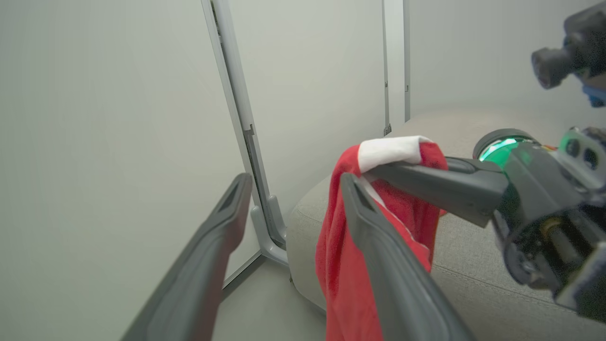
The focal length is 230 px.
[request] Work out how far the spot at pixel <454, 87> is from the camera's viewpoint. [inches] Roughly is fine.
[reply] 44 in
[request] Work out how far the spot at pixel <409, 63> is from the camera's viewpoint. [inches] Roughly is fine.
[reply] 49 in
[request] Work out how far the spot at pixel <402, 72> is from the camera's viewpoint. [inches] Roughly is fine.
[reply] 51 in
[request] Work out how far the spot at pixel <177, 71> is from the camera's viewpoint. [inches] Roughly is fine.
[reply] 21 in
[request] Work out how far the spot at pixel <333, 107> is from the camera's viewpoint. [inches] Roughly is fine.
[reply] 41 in
